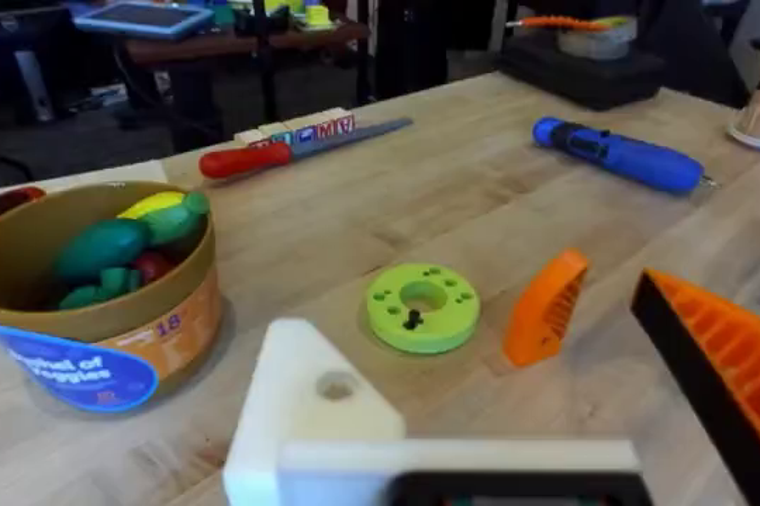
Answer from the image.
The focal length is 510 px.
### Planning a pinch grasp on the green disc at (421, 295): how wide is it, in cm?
My estimate is 8.5 centimeters.

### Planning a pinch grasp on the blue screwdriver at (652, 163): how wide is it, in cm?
My estimate is 4.2 centimeters.

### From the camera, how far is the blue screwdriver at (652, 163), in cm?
58.3 centimeters from the camera.

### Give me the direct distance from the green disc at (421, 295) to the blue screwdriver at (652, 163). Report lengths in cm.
I get 34.5 centimeters.

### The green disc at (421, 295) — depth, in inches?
I'd estimate 16.4 inches.

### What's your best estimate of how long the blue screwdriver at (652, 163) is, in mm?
Somewhere around 223 millimeters.

